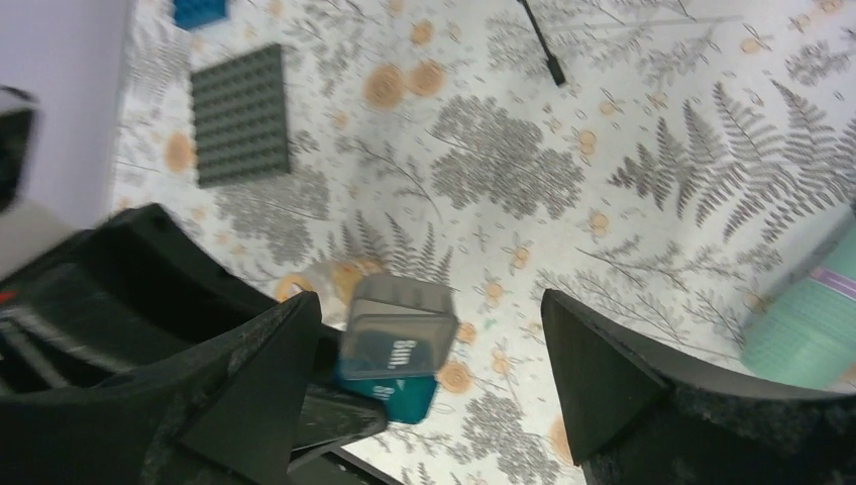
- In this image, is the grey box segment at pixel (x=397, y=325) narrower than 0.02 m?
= Nope.
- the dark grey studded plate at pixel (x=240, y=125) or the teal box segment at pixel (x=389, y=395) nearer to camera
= teal box segment
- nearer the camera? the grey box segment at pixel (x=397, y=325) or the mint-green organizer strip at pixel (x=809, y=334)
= grey box segment
